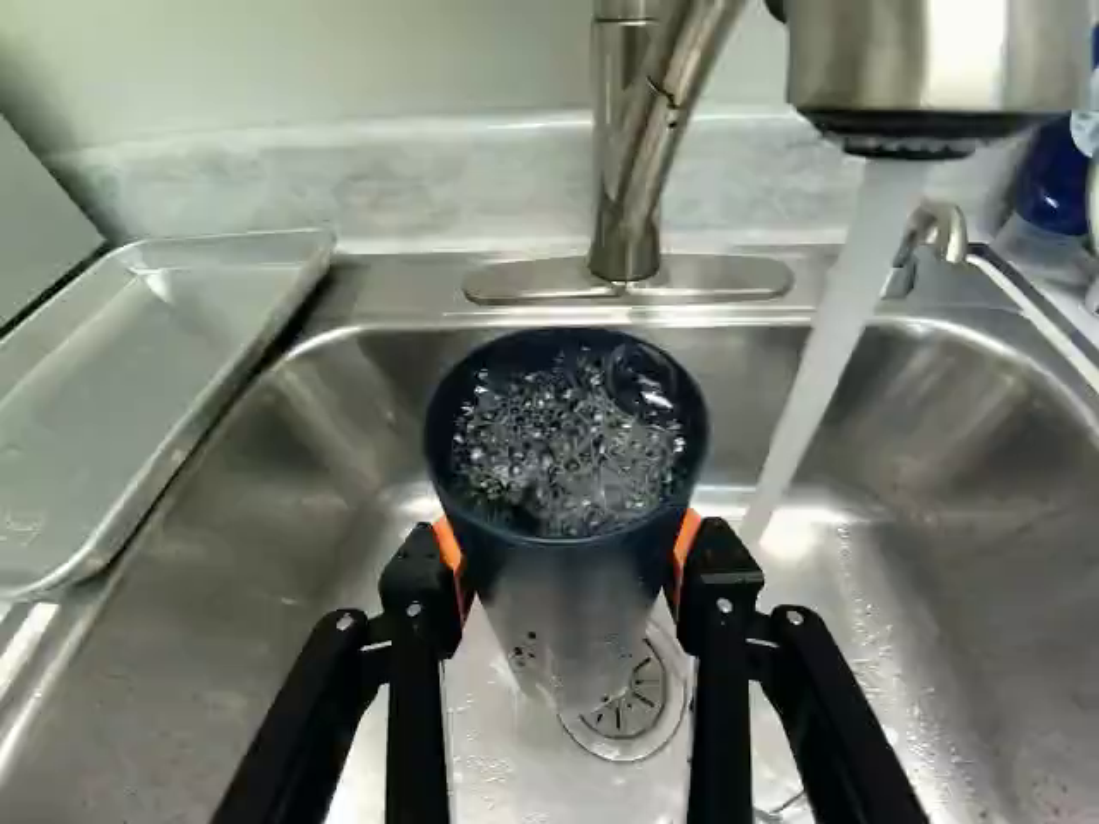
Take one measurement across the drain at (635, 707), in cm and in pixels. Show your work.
Actual span ≈ 9.8 cm
Edges: (591, 753), (677, 665)
Apparent span = √((677 - 591)² + (753 - 665)²) = 123 px
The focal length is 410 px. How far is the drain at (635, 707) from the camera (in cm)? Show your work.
Depth = focal length × actual span / apparent span = 410 × 9.8 / 123 = 32.7 cm
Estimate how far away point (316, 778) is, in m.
0.093
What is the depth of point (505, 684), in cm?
35.3
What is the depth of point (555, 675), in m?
0.144
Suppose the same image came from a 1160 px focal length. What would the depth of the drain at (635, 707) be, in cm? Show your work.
Depth = focal length × actual span / apparent span = 1160 × 9.8 / 123 = 92.4 cm
